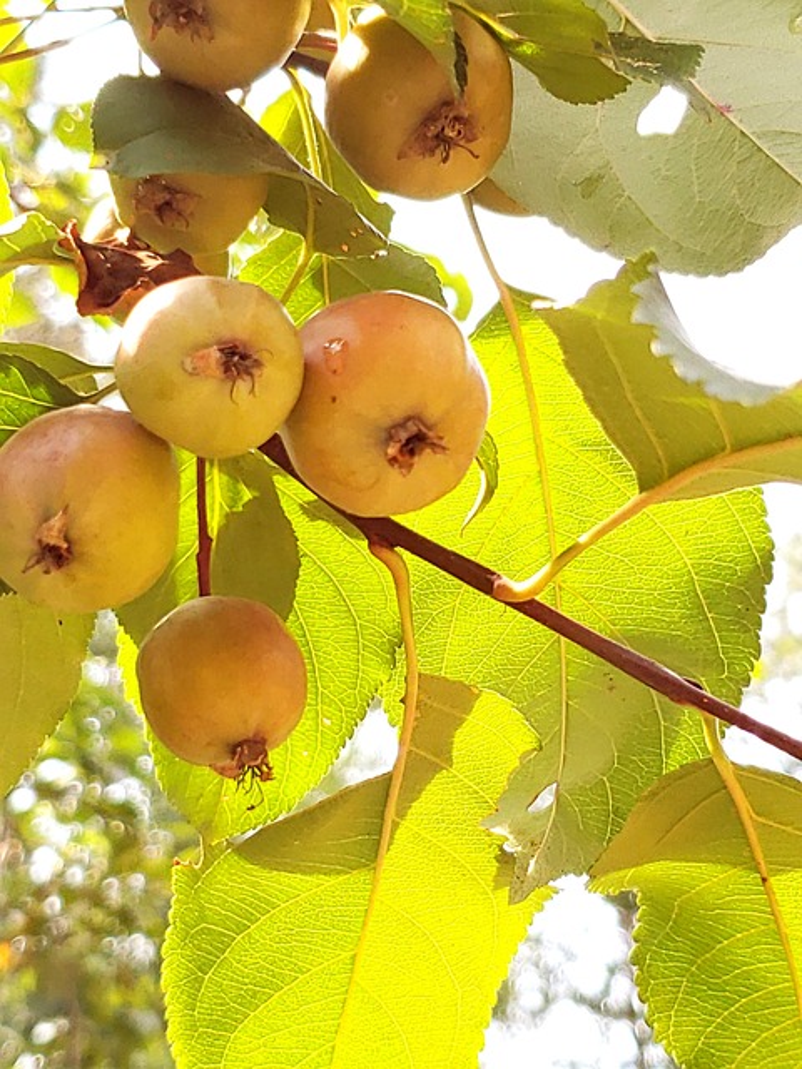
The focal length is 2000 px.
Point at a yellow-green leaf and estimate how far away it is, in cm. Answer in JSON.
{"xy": [358, 917], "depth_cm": 33.2}
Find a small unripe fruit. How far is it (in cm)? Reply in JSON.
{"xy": [386, 405], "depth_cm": 25.0}
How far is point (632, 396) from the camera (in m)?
0.27
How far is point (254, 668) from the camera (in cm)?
27.1
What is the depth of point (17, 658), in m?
0.31
